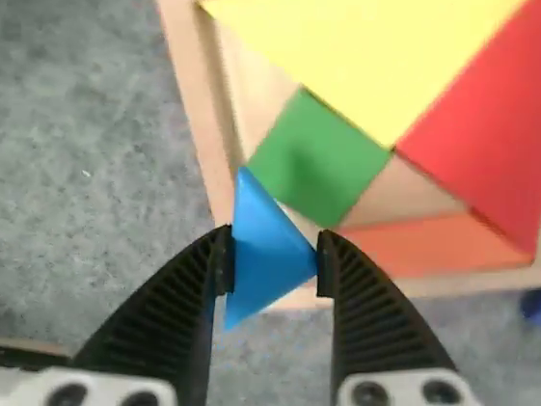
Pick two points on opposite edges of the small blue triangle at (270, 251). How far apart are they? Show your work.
Real span ≈ 2.2 cm
Edge pixels: (234, 248), (315, 255)
Span in pixels = √((315 − 234)² + (255 − 248)²) = 81 px
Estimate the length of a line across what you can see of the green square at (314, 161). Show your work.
Real span ≈ 3.8 cm
Edge pixels: (270, 129), (361, 194)
Span in pixels = √((361 − 270)² + (194 − 129)²) = 112 px
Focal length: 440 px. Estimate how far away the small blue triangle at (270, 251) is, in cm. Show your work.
Depth = focal length × real span / span in pixels = 440 × 2.2 / 81 = 12.0 cm
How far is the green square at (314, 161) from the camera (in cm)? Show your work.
Depth = focal length × real span / span in pixels = 440 × 3.8 / 112 = 14.9 cm
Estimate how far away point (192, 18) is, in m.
0.12
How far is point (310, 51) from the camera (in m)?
0.13
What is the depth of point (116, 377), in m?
0.07
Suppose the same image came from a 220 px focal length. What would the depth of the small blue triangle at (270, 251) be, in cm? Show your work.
Depth = focal length × real span / span in pixels = 220 × 2.2 / 81 = 6.0 cm
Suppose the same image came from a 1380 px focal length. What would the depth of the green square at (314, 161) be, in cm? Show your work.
Depth = focal length × real span / span in pixels = 1380 × 3.8 / 112 = 46.8 cm
